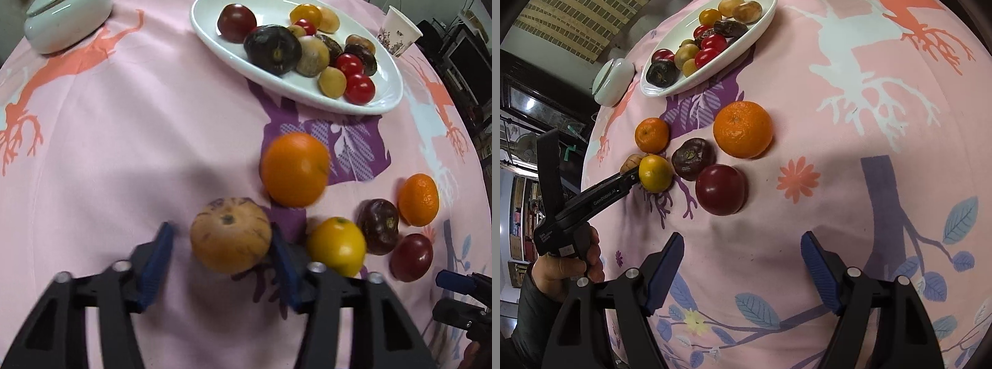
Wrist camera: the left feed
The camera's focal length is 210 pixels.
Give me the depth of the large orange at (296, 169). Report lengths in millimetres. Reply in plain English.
The large orange at (296, 169) lies at roughly 104 millimetres from the camera.

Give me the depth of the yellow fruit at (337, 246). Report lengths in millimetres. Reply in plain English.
The yellow fruit at (337, 246) lies at roughly 92 millimetres from the camera.

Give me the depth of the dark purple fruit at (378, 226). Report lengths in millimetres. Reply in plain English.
The dark purple fruit at (378, 226) lies at roughly 107 millimetres from the camera.

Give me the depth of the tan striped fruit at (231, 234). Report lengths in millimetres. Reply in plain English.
The tan striped fruit at (231, 234) lies at roughly 91 millimetres from the camera.

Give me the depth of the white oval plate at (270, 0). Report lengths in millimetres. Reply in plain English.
The white oval plate at (270, 0) lies at roughly 219 millimetres from the camera.

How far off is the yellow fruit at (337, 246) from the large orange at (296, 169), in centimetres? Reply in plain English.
Taking depth into account, the large orange at (296, 169) and the yellow fruit at (337, 246) are 5 centimetres apart.

